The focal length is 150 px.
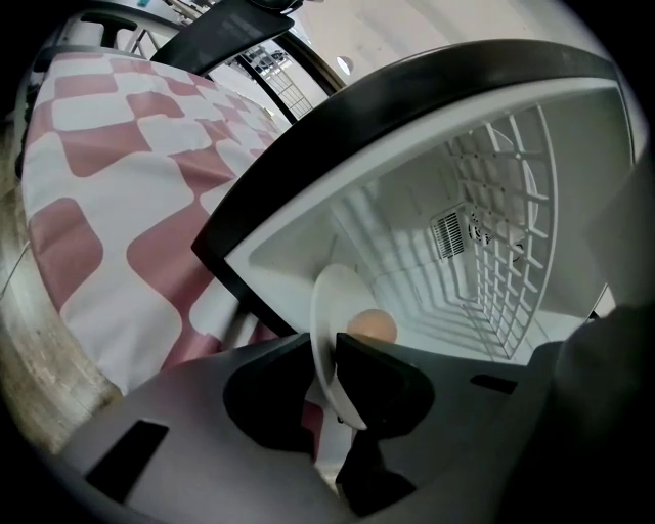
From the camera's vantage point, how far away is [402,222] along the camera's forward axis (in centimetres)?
24.2

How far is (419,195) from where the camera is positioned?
21.5cm

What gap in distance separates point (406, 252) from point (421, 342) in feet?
0.672

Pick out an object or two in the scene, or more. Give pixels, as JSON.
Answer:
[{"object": "wire rack", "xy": [512, 235]}]

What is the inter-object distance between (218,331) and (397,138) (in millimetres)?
140

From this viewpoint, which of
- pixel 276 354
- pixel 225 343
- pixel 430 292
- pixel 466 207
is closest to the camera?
pixel 276 354

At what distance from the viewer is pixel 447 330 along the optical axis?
10.41 inches

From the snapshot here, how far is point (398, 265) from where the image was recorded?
285 mm

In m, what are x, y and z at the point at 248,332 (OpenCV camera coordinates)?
(-0.063, 0.059, 0.110)

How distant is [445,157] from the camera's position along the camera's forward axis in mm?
170

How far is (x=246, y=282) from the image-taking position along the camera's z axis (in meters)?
0.085

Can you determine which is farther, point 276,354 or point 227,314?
point 227,314

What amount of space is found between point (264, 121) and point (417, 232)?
20.26 inches

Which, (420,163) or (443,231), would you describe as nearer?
(420,163)

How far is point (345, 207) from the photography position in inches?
9.52

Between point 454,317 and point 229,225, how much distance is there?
1.364ft

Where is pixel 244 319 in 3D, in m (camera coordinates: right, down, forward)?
(-0.067, 0.049, 0.112)

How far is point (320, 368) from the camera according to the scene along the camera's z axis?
9.1 cm
